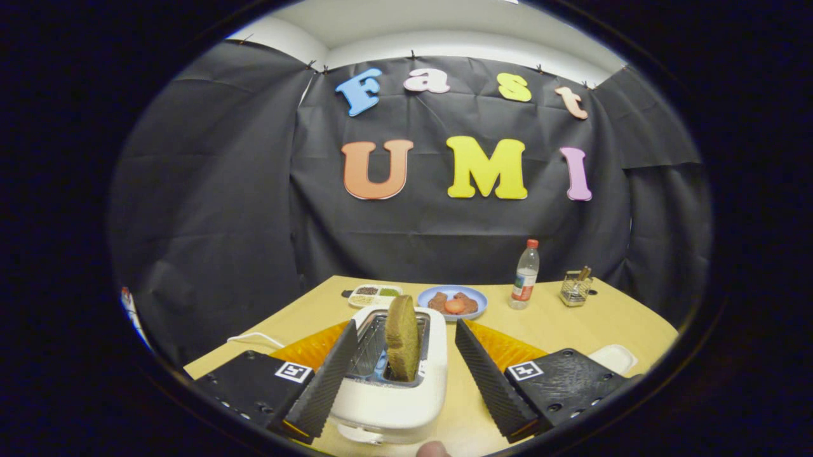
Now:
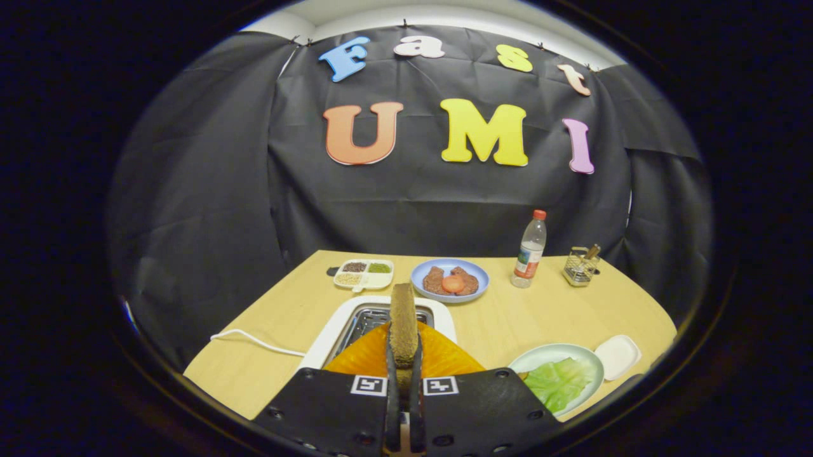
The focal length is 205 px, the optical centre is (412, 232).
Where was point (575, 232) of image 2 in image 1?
[575, 258]
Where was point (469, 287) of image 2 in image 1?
[469, 308]
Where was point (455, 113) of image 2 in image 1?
[459, 151]
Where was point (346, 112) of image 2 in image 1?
[362, 148]
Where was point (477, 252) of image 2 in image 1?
[479, 280]
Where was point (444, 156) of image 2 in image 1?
[450, 192]
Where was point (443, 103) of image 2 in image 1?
[449, 141]
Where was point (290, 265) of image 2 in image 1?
[305, 288]
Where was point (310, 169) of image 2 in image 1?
[328, 201]
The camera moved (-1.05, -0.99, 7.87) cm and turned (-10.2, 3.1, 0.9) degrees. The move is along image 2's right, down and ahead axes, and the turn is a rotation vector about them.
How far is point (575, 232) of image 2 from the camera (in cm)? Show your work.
Match in image 1: (575, 258)
Lens distortion: too large to triangulate
Depth ≈ 76.3 cm
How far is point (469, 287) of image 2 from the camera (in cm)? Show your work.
Match in image 1: (469, 308)
Lens distortion: too large to triangulate
Depth ≈ 48.5 cm
